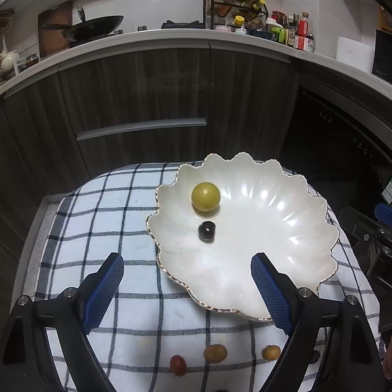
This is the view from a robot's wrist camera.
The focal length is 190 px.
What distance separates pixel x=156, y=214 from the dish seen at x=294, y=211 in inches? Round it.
Approximately 9 in.
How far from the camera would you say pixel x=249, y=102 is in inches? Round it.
Approximately 28 in.
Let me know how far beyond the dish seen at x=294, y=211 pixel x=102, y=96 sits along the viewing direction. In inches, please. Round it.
Approximately 11 in.
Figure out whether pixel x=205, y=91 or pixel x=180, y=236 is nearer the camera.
Pixel x=180, y=236.
